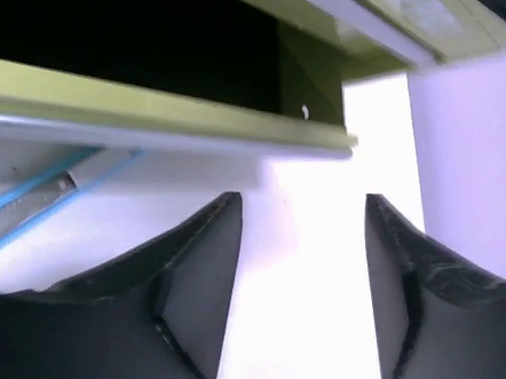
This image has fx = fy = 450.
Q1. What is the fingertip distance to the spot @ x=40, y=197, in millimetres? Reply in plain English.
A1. Measured from the fingertips, the spot @ x=40, y=197 is 131 millimeters away.

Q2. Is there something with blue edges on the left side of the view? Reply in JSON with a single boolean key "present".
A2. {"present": true}

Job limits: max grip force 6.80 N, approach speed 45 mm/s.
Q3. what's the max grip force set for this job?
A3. 6.80 N

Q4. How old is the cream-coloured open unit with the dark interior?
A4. Can't tell from a photo.

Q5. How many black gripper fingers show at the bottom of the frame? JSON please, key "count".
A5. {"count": 2}

